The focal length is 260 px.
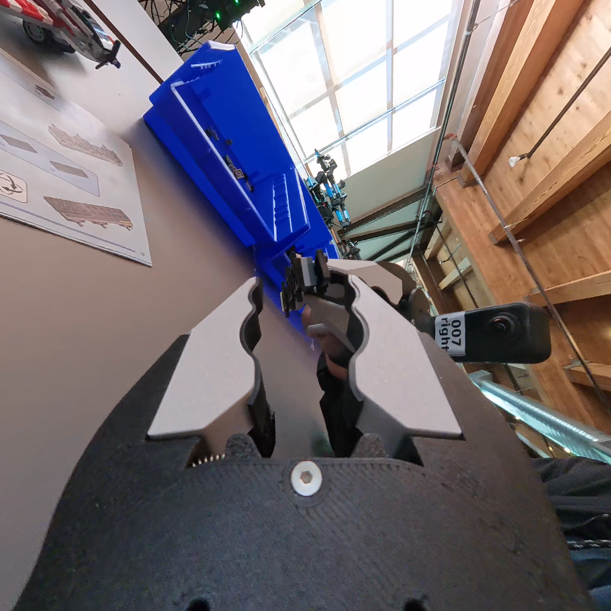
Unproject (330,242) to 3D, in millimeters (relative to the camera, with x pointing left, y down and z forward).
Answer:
(-68, -172, 693)

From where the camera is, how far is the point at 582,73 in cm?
240.2

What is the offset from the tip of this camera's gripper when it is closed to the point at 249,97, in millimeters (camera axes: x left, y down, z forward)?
(104, -369, 323)

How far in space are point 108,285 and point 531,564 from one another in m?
0.21

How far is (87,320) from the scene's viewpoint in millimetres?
145

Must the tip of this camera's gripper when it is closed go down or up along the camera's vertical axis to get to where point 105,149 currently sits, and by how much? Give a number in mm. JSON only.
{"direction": "up", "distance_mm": 111}

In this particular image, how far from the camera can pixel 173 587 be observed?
38 millimetres

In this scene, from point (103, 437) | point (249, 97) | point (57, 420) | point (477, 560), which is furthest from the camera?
point (249, 97)

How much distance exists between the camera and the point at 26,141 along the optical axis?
153 millimetres

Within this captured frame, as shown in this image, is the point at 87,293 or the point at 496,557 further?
the point at 87,293

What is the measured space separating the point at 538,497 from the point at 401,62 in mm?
4091

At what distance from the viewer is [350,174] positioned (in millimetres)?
4313

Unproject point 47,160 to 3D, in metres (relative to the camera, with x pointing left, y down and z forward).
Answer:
(0.161, -0.091, 0.160)

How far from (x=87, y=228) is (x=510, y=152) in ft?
16.87

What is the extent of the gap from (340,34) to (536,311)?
341.9 cm

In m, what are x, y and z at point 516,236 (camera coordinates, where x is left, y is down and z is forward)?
(-3.451, -1.135, 4.202)

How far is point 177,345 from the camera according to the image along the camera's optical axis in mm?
88

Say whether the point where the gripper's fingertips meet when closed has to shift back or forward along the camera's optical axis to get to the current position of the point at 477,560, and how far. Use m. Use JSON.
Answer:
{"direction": "back", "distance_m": 0.112}

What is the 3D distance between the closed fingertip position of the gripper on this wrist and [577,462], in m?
0.41

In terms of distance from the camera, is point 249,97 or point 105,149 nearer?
point 105,149

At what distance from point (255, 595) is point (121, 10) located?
564mm

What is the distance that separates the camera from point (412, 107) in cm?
350.9

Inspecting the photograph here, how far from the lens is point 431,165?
4806 mm

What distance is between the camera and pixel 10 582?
8.9 cm

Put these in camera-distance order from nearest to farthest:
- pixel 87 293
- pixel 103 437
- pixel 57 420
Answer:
1. pixel 103 437
2. pixel 57 420
3. pixel 87 293

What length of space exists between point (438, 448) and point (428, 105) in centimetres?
479.5

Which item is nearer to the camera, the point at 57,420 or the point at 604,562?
the point at 57,420
